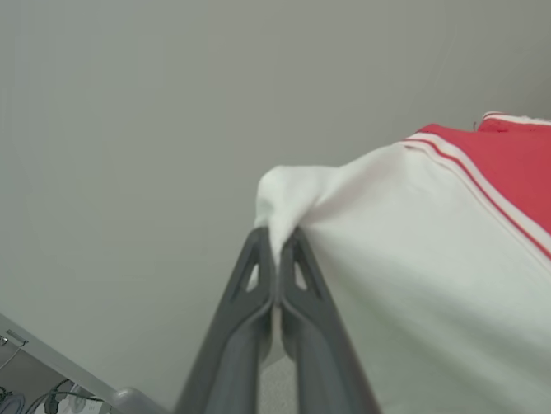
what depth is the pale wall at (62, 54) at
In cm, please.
39.0 centimeters.
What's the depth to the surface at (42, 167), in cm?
43.5 centimeters.
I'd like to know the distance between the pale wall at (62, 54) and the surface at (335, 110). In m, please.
0.325 meters.
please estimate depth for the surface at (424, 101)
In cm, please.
57.4 centimeters.
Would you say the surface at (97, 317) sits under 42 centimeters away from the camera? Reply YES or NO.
NO.
